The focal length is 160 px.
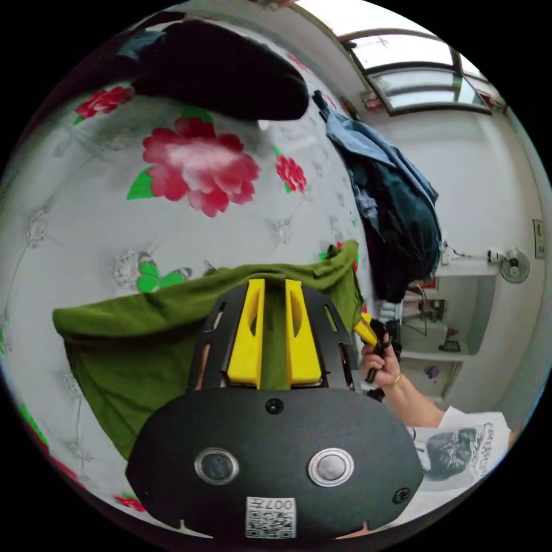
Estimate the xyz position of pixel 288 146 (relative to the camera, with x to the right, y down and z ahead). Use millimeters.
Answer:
(20, -253, 245)

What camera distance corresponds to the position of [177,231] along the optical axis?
4.93 inches

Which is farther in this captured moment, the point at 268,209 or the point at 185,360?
the point at 268,209

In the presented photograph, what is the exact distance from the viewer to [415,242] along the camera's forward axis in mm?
439

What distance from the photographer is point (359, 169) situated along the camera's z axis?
469 millimetres

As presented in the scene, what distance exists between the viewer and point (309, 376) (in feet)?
0.20

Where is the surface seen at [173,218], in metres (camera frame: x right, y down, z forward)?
(-0.094, -0.056, 0.122)

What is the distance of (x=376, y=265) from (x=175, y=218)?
643mm

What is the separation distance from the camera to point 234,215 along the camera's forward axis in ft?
0.55

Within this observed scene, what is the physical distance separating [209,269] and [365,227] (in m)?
0.58

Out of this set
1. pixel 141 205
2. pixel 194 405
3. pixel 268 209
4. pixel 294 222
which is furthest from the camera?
pixel 294 222

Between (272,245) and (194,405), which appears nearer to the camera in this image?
(194,405)

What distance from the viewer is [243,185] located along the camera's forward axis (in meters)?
0.18

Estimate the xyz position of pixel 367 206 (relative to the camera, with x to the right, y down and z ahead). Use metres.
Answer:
(0.321, -0.266, 0.494)

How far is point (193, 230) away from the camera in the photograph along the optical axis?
13.6cm

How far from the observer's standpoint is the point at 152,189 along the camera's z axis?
10.4 cm

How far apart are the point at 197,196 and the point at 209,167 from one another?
0.04 metres

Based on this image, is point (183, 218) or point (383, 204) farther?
point (383, 204)

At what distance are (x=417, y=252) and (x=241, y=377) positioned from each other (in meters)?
0.65

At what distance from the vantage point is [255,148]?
0.19 meters

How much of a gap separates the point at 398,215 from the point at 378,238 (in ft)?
0.39

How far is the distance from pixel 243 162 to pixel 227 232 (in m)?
0.10

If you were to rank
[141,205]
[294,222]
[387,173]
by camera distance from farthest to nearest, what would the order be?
[387,173]
[294,222]
[141,205]
